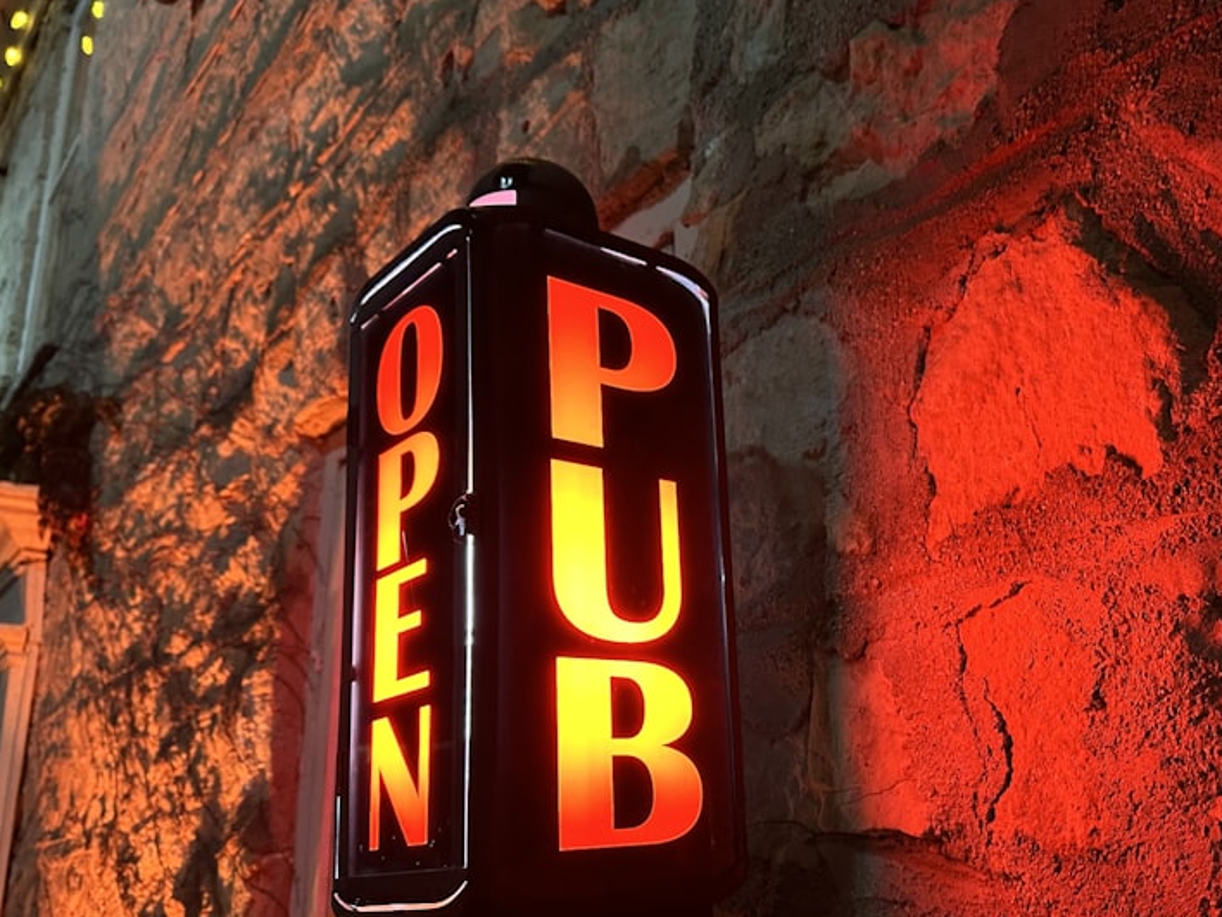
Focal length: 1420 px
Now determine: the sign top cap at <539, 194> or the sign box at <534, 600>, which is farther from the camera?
the sign top cap
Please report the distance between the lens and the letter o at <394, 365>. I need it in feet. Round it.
4ft
